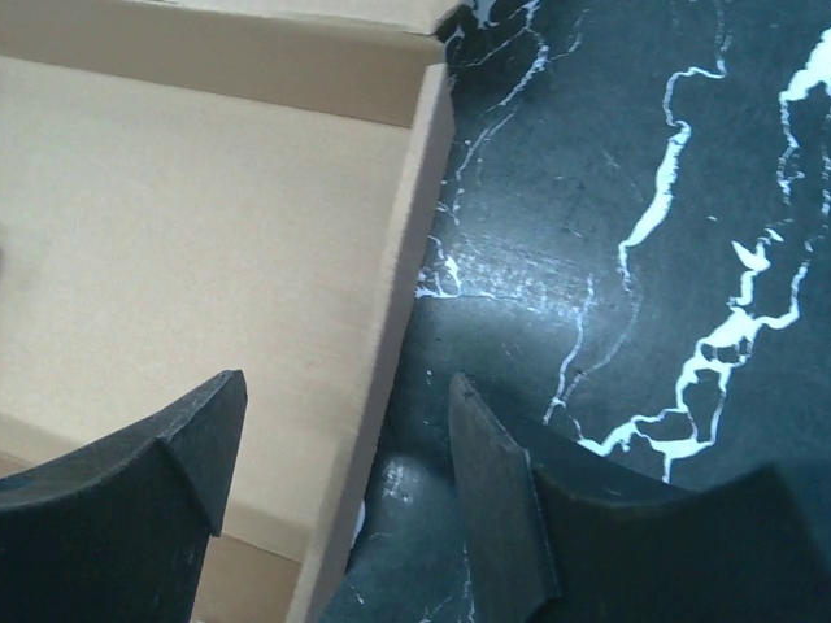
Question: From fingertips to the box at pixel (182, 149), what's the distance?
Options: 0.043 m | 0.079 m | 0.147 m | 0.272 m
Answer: 0.147 m

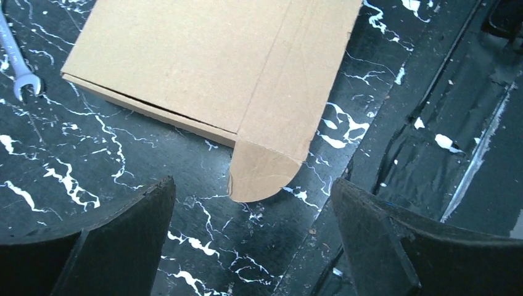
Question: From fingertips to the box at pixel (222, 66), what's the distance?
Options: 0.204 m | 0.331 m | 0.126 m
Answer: 0.126 m

